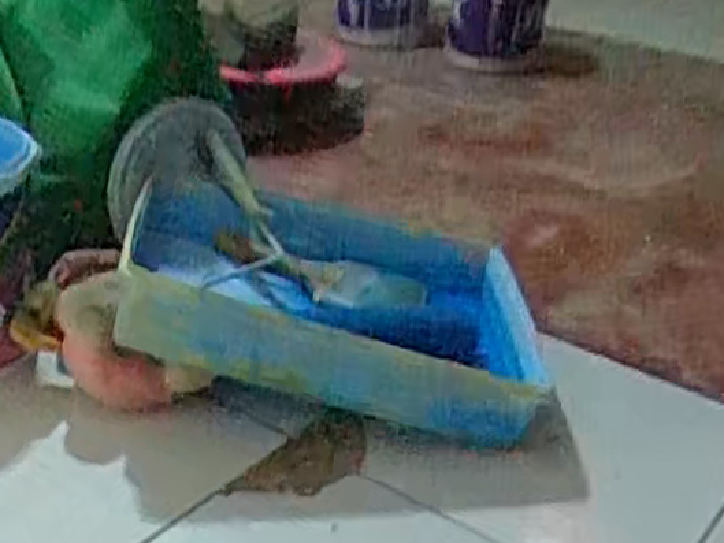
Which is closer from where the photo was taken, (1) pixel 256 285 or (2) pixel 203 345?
(2) pixel 203 345

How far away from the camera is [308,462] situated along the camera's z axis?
823 mm

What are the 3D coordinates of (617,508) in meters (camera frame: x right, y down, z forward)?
(0.205, 0.191, 0.863)

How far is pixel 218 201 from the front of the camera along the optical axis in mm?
996

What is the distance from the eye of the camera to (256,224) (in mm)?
1005

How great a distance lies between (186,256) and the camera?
103.7 centimetres

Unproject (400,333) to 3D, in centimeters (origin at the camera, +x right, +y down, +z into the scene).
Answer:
(3.7, 6.0, 103.6)

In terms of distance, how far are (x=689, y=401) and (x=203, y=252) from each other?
479mm

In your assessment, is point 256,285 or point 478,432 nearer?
point 478,432

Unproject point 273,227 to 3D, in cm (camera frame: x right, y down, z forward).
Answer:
(-8.5, -4.2, 100.3)

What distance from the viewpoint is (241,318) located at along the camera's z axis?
2.582 feet

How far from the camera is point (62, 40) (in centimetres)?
105.6

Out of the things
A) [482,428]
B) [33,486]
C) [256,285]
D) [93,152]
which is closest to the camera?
[33,486]

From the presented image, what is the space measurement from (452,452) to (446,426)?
25 millimetres

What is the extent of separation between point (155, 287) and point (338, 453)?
19.8 cm

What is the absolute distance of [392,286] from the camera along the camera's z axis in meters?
0.99

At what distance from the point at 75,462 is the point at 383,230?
1.122 ft

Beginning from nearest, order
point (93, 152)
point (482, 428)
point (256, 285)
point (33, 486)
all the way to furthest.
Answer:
point (33, 486) < point (482, 428) < point (256, 285) < point (93, 152)

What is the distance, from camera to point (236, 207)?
1.01 meters

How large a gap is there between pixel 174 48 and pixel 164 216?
169 mm

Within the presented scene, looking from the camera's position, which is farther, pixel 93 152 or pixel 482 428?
pixel 93 152

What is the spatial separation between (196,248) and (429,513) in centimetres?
38.3

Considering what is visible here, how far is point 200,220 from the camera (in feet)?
3.30
